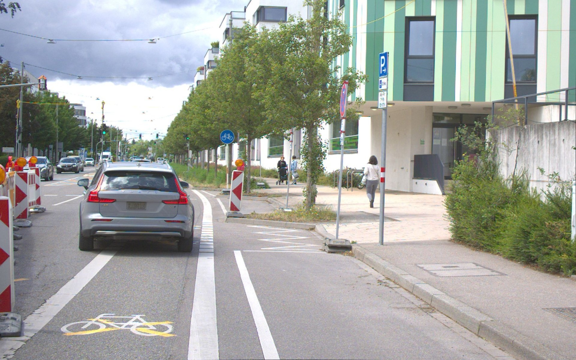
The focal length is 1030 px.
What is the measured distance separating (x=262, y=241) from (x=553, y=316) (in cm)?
1082

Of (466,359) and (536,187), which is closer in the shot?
(466,359)

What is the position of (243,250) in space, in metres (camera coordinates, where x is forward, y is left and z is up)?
(18.09, 0.75, -1.29)

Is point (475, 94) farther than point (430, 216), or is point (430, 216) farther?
point (475, 94)

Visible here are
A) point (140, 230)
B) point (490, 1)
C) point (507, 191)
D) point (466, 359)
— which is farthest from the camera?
point (490, 1)

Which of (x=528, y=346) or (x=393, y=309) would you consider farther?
(x=393, y=309)

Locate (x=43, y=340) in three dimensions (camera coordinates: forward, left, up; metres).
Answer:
(8.93, 2.11, -1.41)

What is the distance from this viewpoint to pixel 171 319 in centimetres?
1021

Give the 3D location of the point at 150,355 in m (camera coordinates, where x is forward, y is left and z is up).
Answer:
(8.40, 1.11, -1.45)

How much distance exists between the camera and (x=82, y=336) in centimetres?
919

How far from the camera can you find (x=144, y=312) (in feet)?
35.2

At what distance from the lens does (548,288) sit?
12076 millimetres

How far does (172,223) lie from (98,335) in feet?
21.4

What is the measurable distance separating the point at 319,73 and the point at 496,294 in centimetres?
1531

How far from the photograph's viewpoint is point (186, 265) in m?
15.5

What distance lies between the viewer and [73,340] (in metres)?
8.99

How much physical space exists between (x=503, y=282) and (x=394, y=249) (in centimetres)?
464

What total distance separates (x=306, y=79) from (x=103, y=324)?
640 inches

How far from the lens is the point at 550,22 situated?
37867mm

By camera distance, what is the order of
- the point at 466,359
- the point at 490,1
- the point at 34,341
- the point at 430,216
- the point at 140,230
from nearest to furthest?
1. the point at 466,359
2. the point at 34,341
3. the point at 140,230
4. the point at 430,216
5. the point at 490,1

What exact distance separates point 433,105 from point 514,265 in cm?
2884

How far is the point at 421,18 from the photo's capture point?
39.6m

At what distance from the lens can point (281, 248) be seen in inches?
734
